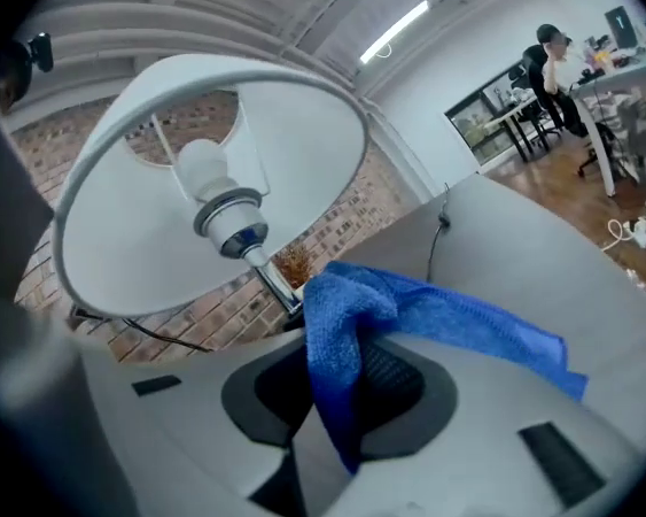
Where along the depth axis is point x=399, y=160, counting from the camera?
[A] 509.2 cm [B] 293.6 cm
B
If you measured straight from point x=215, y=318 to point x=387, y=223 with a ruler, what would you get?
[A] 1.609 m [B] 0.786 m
A
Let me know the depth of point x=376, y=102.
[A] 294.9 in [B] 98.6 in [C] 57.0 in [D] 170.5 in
B
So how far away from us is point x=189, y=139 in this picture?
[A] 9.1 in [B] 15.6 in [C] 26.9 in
C
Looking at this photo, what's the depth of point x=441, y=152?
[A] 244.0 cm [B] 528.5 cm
A
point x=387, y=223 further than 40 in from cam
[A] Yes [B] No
A
